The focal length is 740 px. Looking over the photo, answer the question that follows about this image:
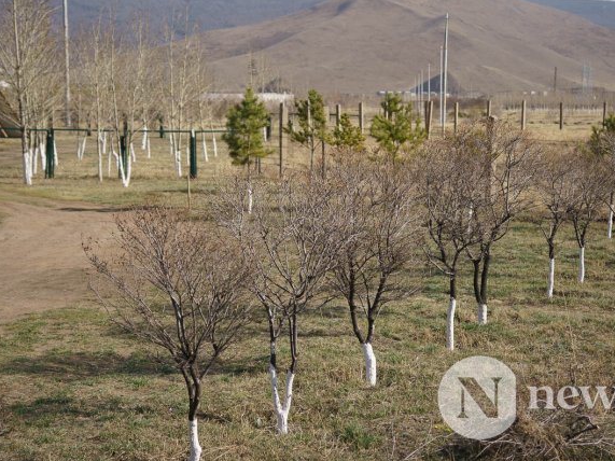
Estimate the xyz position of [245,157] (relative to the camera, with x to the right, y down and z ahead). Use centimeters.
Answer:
(-244, -284, 2898)

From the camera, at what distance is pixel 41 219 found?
25341 mm

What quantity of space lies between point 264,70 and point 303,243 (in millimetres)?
58456

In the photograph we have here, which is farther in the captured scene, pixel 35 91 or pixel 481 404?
pixel 35 91

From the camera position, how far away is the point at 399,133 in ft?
91.0

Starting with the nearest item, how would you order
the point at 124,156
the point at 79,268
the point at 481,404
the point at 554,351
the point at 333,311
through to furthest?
the point at 481,404
the point at 554,351
the point at 333,311
the point at 79,268
the point at 124,156

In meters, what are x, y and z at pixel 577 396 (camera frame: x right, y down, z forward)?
(3.56, 2.19, 9.80)

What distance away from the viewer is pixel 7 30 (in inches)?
1296

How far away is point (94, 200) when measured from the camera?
95.7 feet

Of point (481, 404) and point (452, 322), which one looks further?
point (452, 322)

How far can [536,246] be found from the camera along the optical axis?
71.0ft

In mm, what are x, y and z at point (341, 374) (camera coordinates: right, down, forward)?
(537, 2238, 11616)

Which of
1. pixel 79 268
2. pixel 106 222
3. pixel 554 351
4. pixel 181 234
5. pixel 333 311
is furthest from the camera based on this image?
pixel 106 222

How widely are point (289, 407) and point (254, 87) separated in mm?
65612

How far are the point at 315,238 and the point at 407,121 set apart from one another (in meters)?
19.2

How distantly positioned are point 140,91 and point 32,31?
7354 millimetres

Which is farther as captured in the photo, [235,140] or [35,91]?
[35,91]

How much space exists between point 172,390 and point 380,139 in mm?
18192

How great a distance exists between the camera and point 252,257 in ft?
28.7

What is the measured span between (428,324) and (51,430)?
7.35 m

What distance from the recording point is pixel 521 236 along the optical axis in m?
23.3

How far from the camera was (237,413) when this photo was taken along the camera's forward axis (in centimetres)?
1028

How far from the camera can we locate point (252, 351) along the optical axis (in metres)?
13.2
